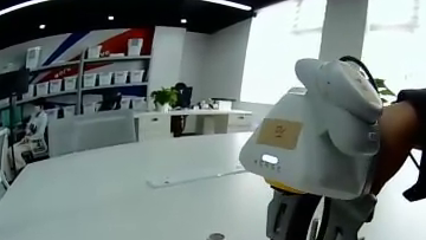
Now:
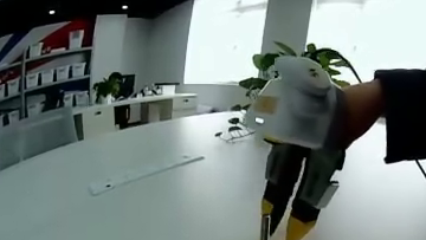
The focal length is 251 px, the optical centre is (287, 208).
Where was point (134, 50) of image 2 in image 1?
[192, 63]
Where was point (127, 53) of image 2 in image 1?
[185, 66]
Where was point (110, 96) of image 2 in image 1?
[167, 105]
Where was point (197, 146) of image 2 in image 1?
hidden
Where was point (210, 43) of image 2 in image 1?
[266, 63]
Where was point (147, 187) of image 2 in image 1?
[202, 187]
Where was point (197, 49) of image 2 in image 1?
[253, 68]
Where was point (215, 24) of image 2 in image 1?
[272, 45]
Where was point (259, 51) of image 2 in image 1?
hidden
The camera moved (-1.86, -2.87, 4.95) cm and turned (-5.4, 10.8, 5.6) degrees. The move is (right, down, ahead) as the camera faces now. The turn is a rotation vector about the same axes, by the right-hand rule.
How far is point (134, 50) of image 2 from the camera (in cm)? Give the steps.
In image 1: (192, 63)
Lens distortion: too large to triangulate
Depth ~ 375.8 cm
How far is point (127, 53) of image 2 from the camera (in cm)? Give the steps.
In image 1: (185, 66)
Lens distortion: too large to triangulate
Depth ~ 365.3 cm
